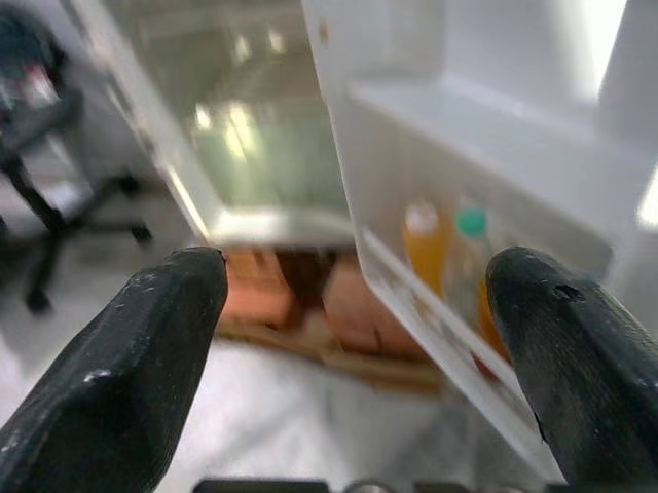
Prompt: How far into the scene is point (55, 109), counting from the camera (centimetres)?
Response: Approx. 105.0 cm

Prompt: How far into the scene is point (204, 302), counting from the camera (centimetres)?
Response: Approx. 8.4 cm

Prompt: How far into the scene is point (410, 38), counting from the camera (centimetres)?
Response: Approx. 37.3 cm

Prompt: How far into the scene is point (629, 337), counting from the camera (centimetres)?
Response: Approx. 6.3 cm

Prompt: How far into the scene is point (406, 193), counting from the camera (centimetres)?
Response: Approx. 51.4 cm

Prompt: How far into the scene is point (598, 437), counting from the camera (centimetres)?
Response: Approx. 6.3 cm

